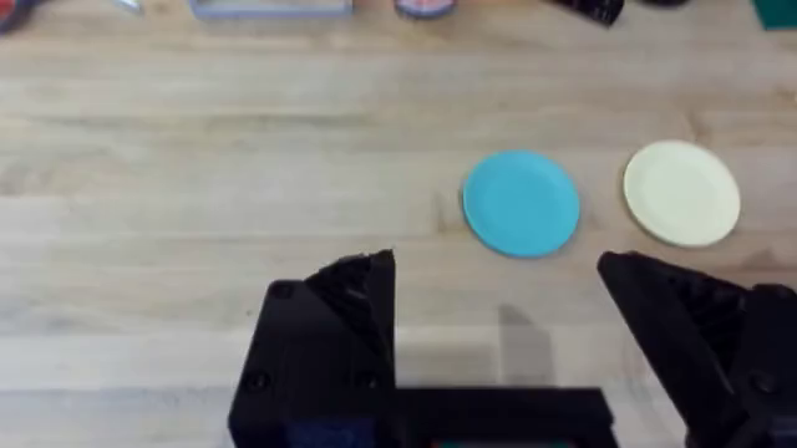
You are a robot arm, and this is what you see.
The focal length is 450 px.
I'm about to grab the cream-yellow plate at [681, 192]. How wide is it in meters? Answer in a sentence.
A gripper closing on the cream-yellow plate at [681, 192] needs an opening of about 0.117 meters.
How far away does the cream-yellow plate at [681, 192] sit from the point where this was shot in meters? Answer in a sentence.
The cream-yellow plate at [681, 192] sits 0.458 meters from the camera.
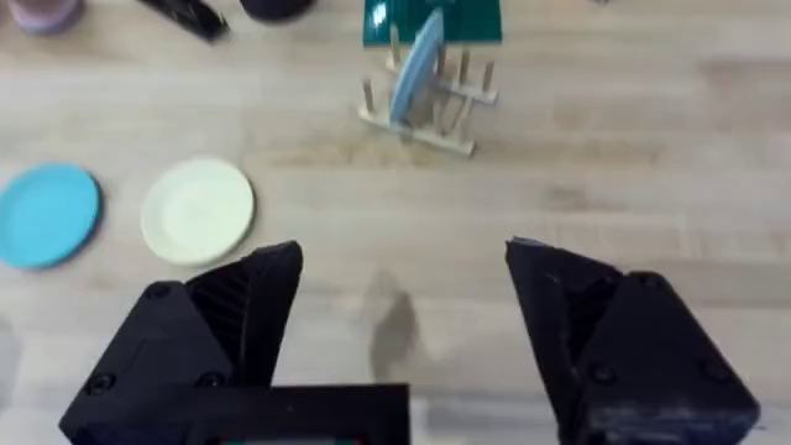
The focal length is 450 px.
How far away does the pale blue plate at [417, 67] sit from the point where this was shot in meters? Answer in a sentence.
The pale blue plate at [417, 67] sits 0.387 meters from the camera.
